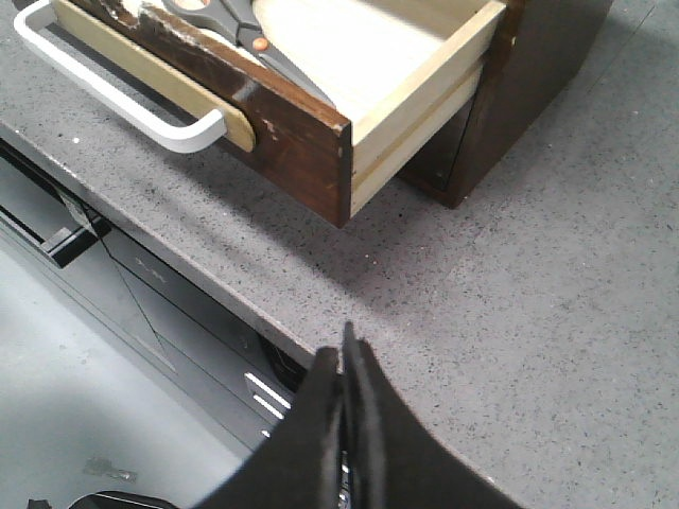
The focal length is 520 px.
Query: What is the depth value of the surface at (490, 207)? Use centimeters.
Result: 44.3 centimeters
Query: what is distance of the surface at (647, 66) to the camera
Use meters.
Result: 0.561 meters
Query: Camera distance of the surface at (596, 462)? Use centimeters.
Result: 32.8 centimeters
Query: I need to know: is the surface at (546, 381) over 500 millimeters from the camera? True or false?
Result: False
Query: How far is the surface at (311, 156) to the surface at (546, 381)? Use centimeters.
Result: 23.1 centimeters
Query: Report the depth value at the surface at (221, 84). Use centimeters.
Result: 26.7 centimeters
